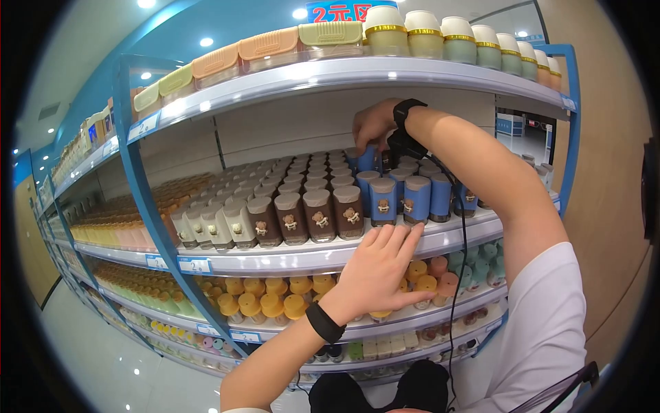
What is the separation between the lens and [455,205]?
37.8 cm

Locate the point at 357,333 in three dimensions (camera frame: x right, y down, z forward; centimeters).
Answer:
(7.0, 48.1, 60.7)

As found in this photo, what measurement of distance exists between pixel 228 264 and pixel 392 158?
1.698ft

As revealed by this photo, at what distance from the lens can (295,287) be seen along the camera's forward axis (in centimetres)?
51.0

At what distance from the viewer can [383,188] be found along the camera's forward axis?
335 millimetres

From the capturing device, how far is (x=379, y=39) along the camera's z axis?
0.718 ft

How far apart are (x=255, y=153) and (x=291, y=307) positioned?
1.521ft

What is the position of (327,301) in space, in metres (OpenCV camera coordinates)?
(-0.014, 0.153, 0.271)

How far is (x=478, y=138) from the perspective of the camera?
198 mm

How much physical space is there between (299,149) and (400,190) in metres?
0.368

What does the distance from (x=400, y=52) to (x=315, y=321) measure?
380 millimetres

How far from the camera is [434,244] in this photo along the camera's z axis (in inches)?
13.24

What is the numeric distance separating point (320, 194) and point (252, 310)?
0.359m

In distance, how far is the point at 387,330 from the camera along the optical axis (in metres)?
0.598

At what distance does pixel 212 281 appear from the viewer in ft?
1.754

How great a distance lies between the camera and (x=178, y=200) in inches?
16.46

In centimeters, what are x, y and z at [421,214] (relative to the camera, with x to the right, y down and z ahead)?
(14.7, 3.7, 34.5)
